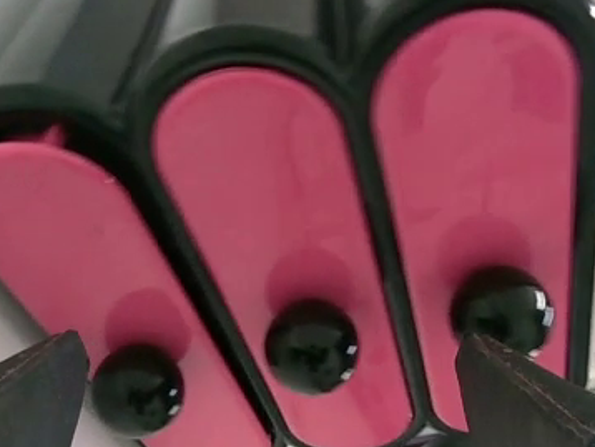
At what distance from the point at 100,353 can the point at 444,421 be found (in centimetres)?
13.1

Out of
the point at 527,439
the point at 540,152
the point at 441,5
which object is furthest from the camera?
the point at 540,152

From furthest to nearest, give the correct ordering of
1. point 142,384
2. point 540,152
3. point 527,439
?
point 142,384, point 540,152, point 527,439

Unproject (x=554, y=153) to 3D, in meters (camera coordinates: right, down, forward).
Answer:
(0.068, -0.018, 0.173)

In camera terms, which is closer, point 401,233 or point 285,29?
point 285,29

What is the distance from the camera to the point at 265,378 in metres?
0.229

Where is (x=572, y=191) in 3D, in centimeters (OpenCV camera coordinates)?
(7.6, -0.9, 18.1)

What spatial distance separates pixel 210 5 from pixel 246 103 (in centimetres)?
3.0

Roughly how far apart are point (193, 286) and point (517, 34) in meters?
0.117

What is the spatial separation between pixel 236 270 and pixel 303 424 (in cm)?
8.5

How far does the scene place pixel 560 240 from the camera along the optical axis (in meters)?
0.191

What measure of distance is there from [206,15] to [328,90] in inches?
1.39

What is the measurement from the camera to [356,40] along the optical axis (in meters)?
0.158

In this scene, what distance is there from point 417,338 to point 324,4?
110 millimetres

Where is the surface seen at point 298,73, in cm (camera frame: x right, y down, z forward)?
(0.0, -3.6, 16.0)

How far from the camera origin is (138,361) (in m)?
0.208

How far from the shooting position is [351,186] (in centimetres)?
17.8

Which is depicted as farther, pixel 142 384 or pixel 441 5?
pixel 142 384

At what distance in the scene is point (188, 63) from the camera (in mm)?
158

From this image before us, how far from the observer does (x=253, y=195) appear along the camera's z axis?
0.178 m

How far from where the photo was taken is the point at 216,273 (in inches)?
7.73

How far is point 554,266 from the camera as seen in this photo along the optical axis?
0.647 feet

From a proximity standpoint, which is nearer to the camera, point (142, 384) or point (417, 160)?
point (417, 160)
